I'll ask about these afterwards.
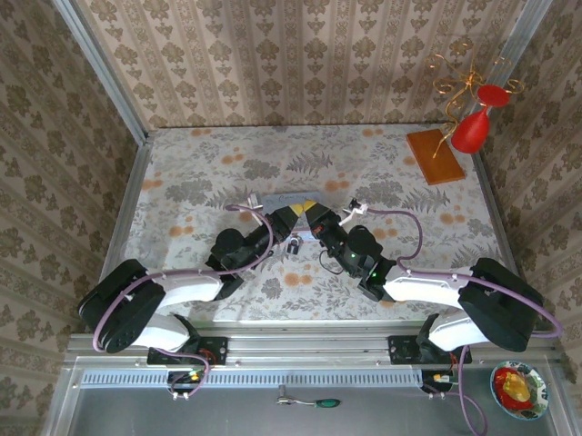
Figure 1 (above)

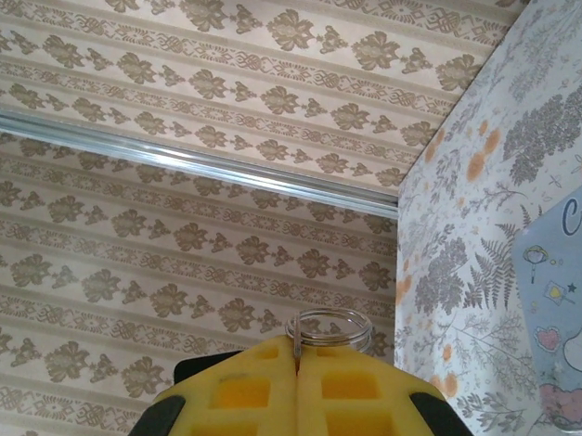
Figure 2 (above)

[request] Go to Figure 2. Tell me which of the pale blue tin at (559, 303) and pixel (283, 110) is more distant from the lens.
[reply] Pixel (283, 110) is deeper.
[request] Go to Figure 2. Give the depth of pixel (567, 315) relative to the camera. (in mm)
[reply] 207mm or so.
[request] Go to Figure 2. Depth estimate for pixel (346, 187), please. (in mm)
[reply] I'd say 854mm.
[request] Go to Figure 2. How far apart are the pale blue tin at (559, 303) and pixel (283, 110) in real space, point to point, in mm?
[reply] Just about 573mm.
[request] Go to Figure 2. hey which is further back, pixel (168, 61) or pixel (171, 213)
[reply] Pixel (171, 213) is farther.
